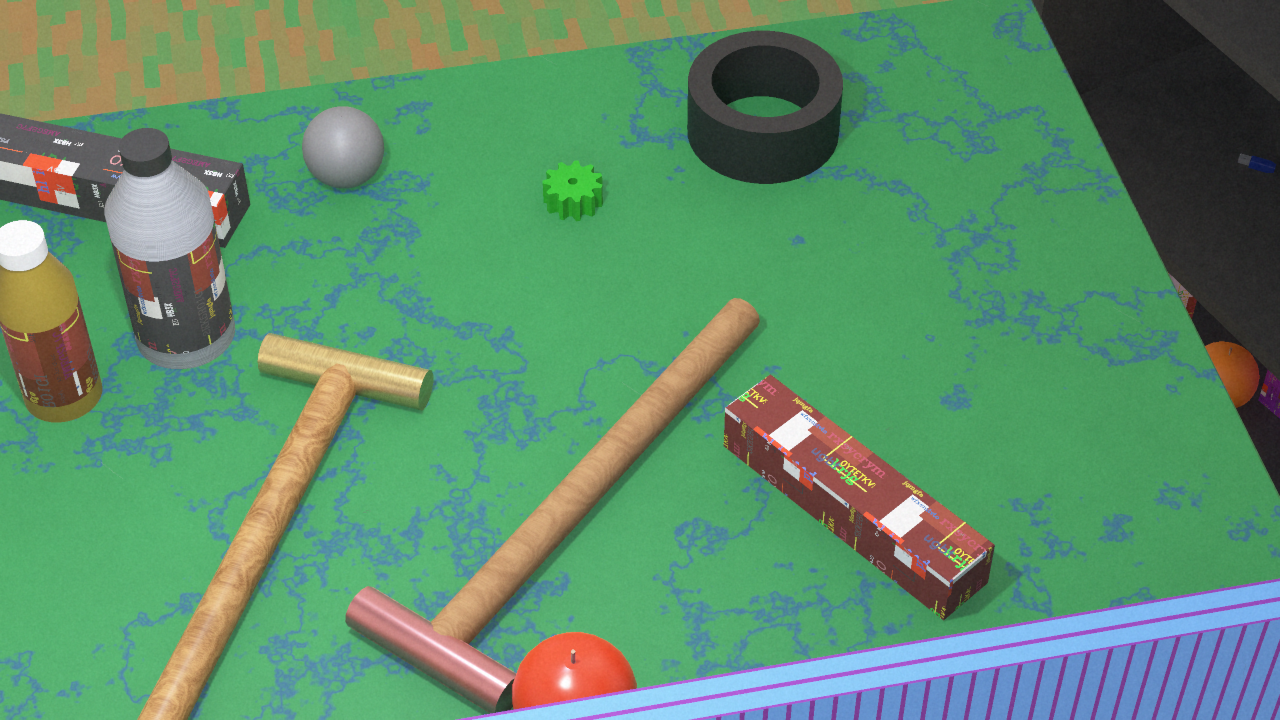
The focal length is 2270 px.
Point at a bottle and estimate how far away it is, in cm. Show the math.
Location: (168, 256)
Opposite edges: (116, 260), (217, 235)
Size in pixels = √((217 - 116)² + (260 - 235)²) = 104 px
Actual size ≈ 6.4 cm
Depth = focal length · actual size / size in pixels = 2270 · 6.4 / 104 = 139.7 cm
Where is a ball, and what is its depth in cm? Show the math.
Location: (343, 147)
Opposite edges: (325, 111), (361, 184)
Size in pixels = √((361 - 325)² + (184 - 111)²) = 81 px
Actual size ≈ 5.5 cm
Depth = focal length · actual size / size in pixels = 2270 · 5.5 / 81 = 154.1 cm
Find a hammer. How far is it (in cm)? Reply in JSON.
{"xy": [278, 499], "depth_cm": 137.0}
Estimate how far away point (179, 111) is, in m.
1.641
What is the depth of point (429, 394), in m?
1.453
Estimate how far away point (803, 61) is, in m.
1.610
